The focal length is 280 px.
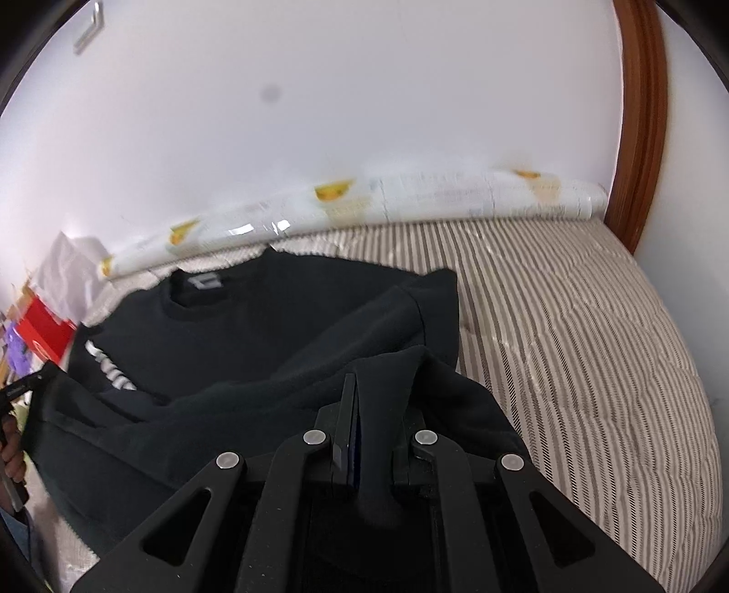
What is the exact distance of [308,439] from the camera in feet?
0.250

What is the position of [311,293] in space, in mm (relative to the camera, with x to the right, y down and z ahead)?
(-51, -11, 241)

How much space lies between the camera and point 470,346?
195mm

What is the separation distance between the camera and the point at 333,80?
0.812 ft

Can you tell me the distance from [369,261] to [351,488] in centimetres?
23.2

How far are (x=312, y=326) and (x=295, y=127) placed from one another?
0.819 feet

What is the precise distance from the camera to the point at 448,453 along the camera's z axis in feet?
0.231

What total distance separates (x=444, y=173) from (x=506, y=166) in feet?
0.292

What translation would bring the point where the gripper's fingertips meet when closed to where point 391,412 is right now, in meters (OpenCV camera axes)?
(0.006, -0.001, -0.038)

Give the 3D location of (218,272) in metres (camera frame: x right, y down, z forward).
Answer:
(-0.178, -0.040, 0.294)

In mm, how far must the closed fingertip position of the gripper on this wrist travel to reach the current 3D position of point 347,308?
102

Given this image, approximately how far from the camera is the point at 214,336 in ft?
0.743

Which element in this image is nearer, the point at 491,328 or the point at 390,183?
the point at 491,328

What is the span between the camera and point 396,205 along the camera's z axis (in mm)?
297

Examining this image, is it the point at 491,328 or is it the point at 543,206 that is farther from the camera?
the point at 543,206

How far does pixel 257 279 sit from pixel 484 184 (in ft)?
0.889

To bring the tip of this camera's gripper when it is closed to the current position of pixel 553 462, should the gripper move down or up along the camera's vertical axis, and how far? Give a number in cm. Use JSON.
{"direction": "down", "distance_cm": 5.7}

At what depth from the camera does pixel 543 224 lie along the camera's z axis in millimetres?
286

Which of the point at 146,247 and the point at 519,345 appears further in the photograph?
the point at 146,247

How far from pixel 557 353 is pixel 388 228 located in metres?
0.219

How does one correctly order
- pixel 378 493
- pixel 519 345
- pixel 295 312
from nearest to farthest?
pixel 378 493 → pixel 519 345 → pixel 295 312

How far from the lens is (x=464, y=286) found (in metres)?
0.235

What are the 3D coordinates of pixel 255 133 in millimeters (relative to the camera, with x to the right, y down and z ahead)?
(-146, -220, 289)

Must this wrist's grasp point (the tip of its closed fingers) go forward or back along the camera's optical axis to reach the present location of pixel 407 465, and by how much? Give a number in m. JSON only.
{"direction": "back", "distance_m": 0.058}

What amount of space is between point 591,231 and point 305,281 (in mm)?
347

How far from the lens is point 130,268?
360 mm

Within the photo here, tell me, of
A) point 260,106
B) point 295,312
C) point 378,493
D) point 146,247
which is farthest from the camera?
point 146,247
